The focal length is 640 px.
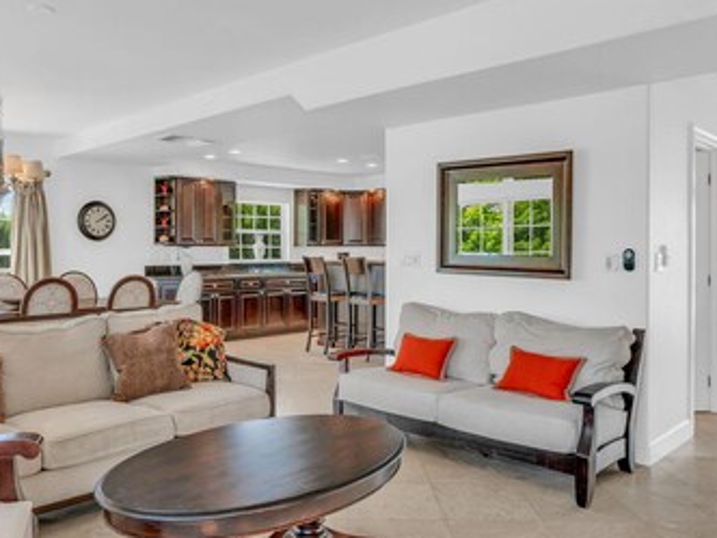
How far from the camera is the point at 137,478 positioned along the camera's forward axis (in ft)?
7.52

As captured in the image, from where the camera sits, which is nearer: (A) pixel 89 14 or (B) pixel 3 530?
(B) pixel 3 530

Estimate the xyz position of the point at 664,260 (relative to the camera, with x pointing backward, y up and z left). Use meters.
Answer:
(-4.13, 0.06, -1.90)

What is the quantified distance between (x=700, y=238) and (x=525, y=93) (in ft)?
7.13

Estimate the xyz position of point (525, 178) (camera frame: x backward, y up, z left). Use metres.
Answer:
(-4.47, 0.63, -1.14)

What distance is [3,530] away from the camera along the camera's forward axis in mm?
1968

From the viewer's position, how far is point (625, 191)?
4.04m

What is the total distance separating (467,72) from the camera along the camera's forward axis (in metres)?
3.58

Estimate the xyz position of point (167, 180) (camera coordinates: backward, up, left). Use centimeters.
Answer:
(-832, 119, 258)

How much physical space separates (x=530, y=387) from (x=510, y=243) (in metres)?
1.13

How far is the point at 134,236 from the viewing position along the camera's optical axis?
8139 mm

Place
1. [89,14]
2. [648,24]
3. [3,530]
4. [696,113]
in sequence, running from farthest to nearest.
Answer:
[696,113] → [89,14] → [648,24] → [3,530]

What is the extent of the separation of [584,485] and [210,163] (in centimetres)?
665

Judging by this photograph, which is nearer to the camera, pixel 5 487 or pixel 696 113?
pixel 5 487

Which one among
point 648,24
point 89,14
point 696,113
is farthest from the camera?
point 696,113

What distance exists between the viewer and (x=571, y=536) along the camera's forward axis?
3.08 meters

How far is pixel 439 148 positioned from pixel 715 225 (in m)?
2.24

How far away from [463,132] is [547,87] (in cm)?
100

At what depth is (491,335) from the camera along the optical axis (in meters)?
4.40

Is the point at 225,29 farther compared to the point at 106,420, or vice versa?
the point at 225,29

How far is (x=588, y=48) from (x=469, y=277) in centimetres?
208

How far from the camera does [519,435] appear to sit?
3.61 m

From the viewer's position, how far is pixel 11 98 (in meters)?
5.30
